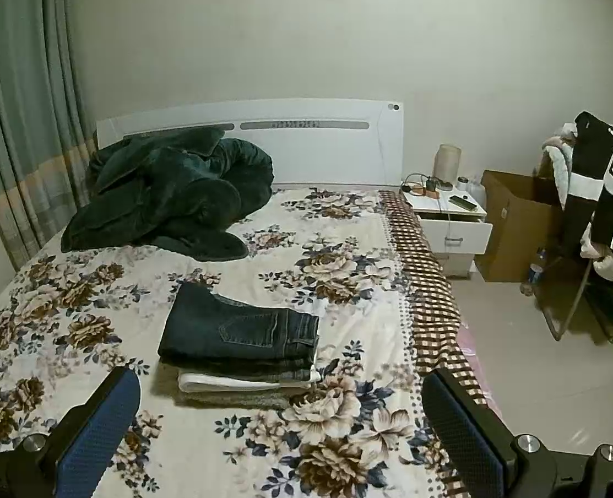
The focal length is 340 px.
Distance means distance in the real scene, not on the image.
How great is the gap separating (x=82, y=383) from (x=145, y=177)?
2.823ft

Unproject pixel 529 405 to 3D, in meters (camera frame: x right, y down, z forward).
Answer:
(1.025, 0.670, 1.166)

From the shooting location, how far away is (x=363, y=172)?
1.831 metres

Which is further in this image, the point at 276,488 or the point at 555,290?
the point at 555,290

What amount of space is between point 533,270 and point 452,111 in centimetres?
104.3

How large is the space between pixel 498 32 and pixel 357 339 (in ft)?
6.235

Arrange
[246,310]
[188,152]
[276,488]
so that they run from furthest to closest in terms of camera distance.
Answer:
[188,152]
[246,310]
[276,488]

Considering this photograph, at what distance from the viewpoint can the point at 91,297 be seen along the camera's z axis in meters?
0.983

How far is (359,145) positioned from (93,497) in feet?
6.065

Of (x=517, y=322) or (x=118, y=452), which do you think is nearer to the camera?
(x=118, y=452)

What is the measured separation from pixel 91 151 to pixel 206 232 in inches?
47.16

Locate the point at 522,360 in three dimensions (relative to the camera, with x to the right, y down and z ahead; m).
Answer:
(1.101, 0.529, 1.385)

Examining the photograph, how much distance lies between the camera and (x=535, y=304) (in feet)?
5.652

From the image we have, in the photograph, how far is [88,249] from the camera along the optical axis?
4.038 ft

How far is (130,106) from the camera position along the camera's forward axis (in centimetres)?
166.7

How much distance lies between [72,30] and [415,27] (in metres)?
1.936

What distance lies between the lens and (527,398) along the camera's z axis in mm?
1199

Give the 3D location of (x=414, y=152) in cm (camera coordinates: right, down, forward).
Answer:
(62.7, -56.3, 184.5)

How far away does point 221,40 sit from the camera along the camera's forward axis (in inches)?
59.62

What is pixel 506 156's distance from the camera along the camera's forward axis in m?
1.840

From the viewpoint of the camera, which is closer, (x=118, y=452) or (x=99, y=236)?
(x=118, y=452)

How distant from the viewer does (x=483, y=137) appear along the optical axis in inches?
70.38

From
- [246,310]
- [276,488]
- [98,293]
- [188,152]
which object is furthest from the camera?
[188,152]
